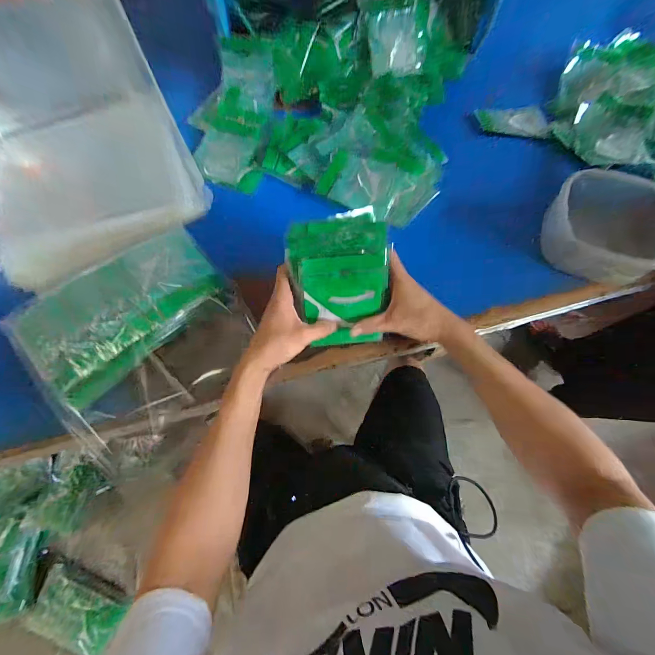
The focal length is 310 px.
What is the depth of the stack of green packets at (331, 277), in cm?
40.9
